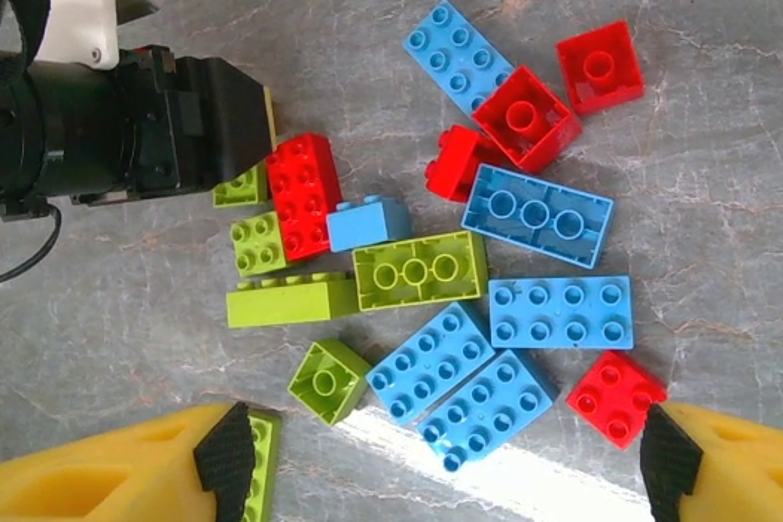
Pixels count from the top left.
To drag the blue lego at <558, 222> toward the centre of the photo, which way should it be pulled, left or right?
left
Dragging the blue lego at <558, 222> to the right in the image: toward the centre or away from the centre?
away from the centre
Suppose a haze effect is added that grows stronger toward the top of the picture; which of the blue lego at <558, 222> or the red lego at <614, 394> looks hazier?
the blue lego
